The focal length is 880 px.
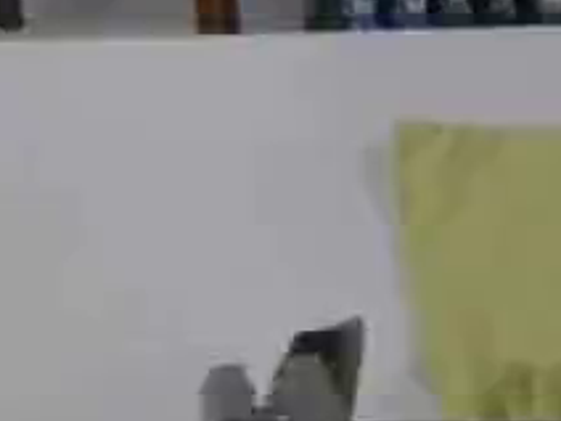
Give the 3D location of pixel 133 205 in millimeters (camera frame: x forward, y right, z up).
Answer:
(384, -59, 3)

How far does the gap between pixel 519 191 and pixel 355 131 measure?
0.097 metres

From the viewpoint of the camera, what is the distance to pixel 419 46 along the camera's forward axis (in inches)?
20.45

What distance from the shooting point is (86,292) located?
0.333 m

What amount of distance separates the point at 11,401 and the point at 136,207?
0.112m

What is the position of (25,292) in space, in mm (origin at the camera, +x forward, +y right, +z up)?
(336, -88, -28)

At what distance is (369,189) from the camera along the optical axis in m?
0.379

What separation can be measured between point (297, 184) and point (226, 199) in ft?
0.104

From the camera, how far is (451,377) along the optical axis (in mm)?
273

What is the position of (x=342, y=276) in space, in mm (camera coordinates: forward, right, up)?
(326, 24, -24)

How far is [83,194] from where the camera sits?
394 mm

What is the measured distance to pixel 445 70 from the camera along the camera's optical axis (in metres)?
0.486

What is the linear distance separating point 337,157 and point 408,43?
151mm

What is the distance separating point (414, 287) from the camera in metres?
0.317

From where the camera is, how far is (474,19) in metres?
1.272

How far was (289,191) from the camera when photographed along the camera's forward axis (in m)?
0.383

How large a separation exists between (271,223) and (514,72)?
0.194 m
